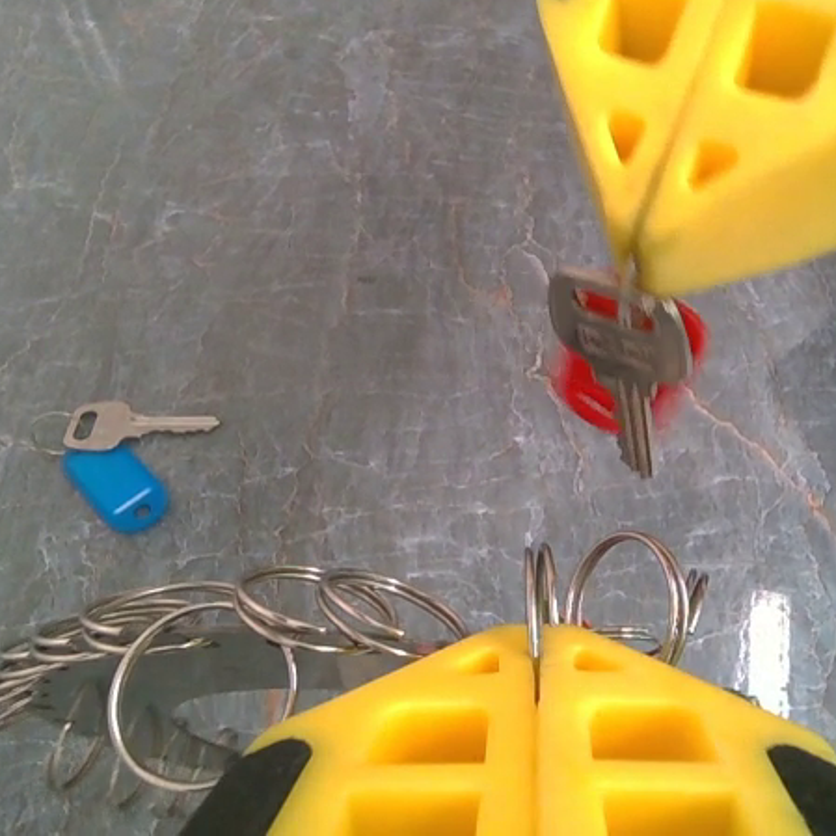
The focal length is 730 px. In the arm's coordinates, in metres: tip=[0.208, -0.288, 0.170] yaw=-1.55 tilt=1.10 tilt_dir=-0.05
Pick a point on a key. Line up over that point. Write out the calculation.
Key: at (112, 421)
Going straight down, the gripper lands at: (466, 819)
Gap right in the picture: about -0.144 m
Gap up in the picture: about 0.129 m
Picture right, in the arm's axes = (cos(yaw), sin(yaw)) = (cos(-1.55), sin(-1.55)) = (0.021, -1.000)
Picture up, in the arm's axes = (-sin(yaw), cos(yaw)) = (1.000, 0.021)
Move = gap right * picture right + gap up * picture up = -0.144 * (0.021, -1.000) + 0.129 * (1.000, 0.021) = (0.126, 0.147) m
Goal = tip + move = (0.208, -0.288) + (0.126, 0.147) = (0.334, -0.141) m
Length of the move = sqrt(0.126^2 + 0.147^2) = 0.194 m
Lined up already (within 0.02 m)? 0.194 >= 0.02, so no
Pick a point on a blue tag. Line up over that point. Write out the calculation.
Blue tag: at (123, 492)
Going straight down, the gripper lands at: (466, 819)
Gap right in the picture: about -0.129 m
Gap up in the picture: about 0.098 m
Picture right, in the arm's axes = (cos(yaw), sin(yaw)) = (cos(-1.55), sin(-1.55)) = (0.021, -1.000)
Picture up, in the arm's axes = (-sin(yaw), cos(yaw)) = (1.000, 0.021)
Move = gap right * picture right + gap up * picture up = -0.129 * (0.021, -1.000) + 0.098 * (1.000, 0.021) = (0.095, 0.131) m
Goal = tip + move = (0.208, -0.288) + (0.095, 0.131) = (0.303, -0.157) m
Length of the move = sqrt(0.095^2 + 0.131^2) = 0.162 m
Lined up already (within 0.02 m)? 0.162 >= 0.02, so no
